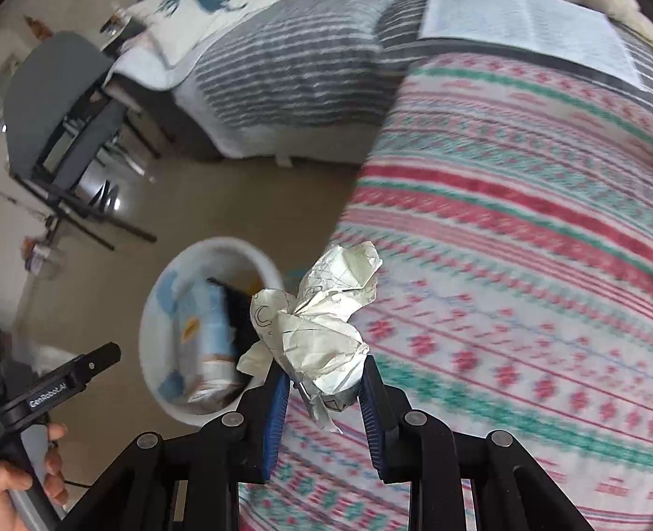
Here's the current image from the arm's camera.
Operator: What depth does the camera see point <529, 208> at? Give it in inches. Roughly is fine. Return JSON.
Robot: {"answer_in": 7}
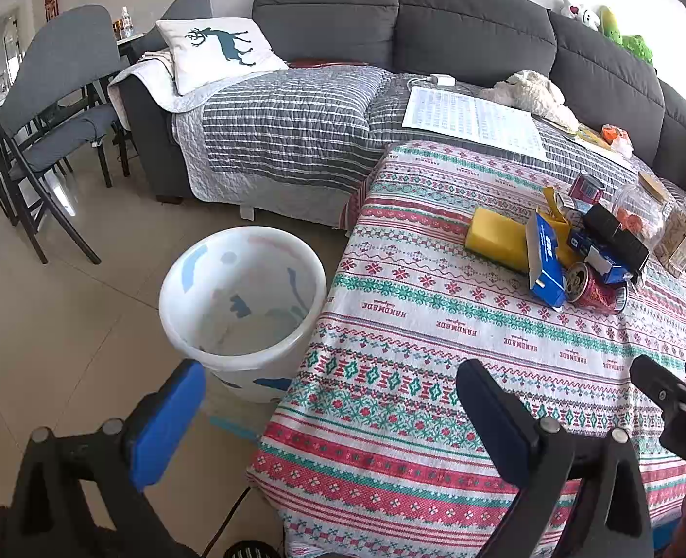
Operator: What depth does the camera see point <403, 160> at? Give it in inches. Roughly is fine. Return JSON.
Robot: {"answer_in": 18}
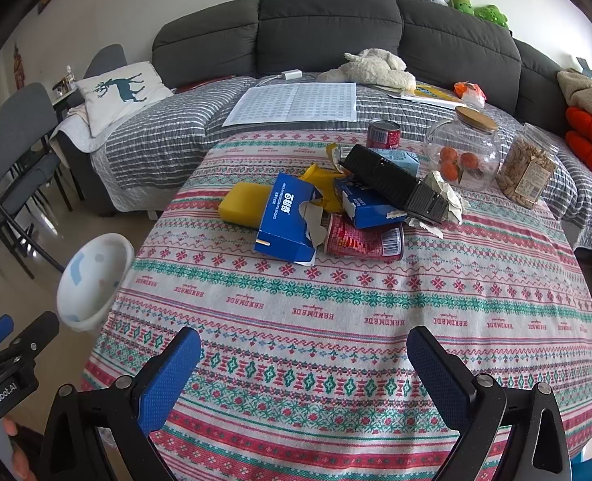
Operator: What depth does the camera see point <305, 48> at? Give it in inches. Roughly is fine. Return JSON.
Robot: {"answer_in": 29}
